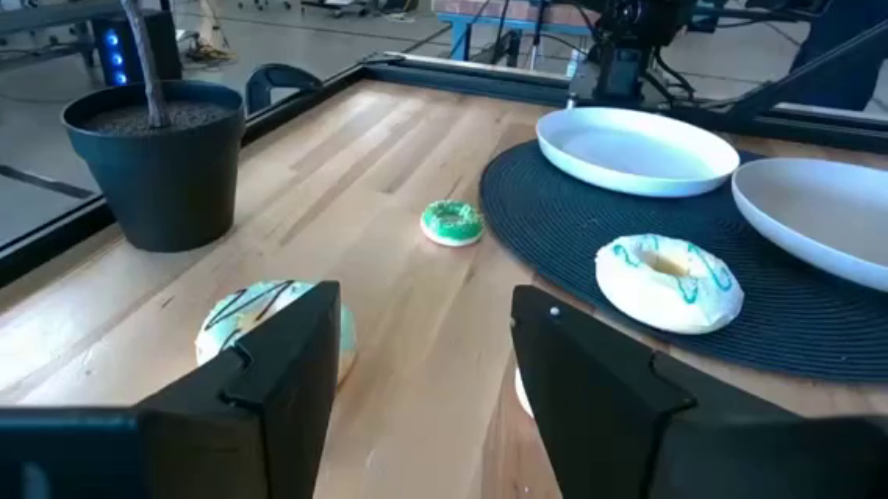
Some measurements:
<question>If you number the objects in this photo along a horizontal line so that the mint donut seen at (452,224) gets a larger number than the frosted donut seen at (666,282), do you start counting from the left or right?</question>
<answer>right</answer>
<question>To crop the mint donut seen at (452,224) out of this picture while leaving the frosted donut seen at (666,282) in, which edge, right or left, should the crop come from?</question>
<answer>left</answer>
